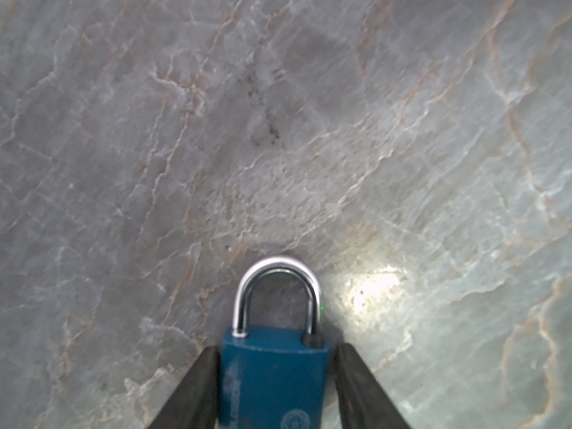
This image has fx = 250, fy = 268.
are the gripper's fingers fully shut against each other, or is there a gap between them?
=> open, with a gap
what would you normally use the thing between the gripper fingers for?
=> locking things up
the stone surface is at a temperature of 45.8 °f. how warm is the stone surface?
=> 45.8 °f
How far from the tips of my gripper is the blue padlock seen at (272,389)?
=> 1.2 cm.
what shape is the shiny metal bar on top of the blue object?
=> it's shaped like an upside-down u.
